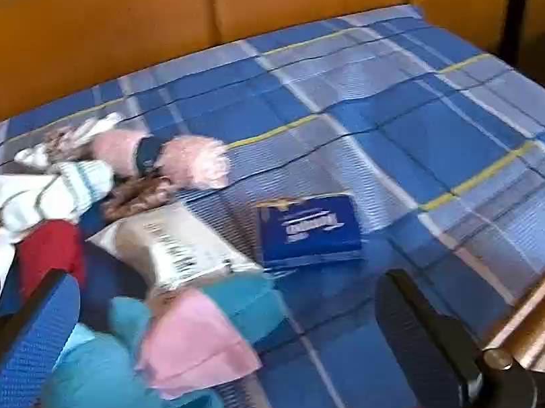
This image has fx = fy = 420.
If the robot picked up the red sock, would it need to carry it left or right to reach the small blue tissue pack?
right
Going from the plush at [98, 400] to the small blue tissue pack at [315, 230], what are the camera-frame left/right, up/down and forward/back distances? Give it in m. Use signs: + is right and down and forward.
[0.122, -0.067, 0.109]
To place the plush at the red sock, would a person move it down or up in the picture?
up
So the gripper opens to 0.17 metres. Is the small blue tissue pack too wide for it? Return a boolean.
false
